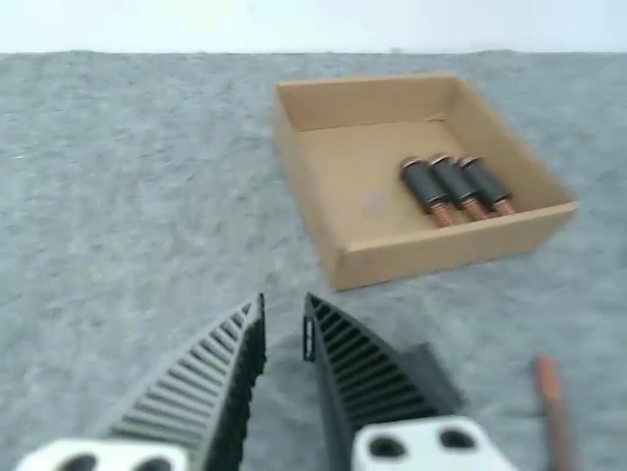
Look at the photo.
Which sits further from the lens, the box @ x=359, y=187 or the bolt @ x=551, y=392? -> Of the bolt @ x=551, y=392 and the box @ x=359, y=187, the more remote from the camera is the box.
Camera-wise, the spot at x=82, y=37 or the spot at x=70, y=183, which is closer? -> Weighing the spot at x=82, y=37 against the spot at x=70, y=183 for camera distance, the nearer is the spot at x=70, y=183.
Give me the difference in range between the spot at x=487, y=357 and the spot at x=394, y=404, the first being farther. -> Seen from the camera, the spot at x=487, y=357 lies further off than the spot at x=394, y=404 by about 12 cm.
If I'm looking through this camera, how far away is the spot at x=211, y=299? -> Seen from the camera, the spot at x=211, y=299 lies at a depth of 22 cm.
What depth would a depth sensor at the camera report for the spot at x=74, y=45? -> From the viewpoint of this photo, the spot at x=74, y=45 is 35 cm away.
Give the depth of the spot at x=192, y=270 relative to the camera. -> The depth of the spot at x=192, y=270 is 22 cm.
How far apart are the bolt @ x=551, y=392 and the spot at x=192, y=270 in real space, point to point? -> A straight line from the bolt @ x=551, y=392 to the spot at x=192, y=270 would be 18 cm long.
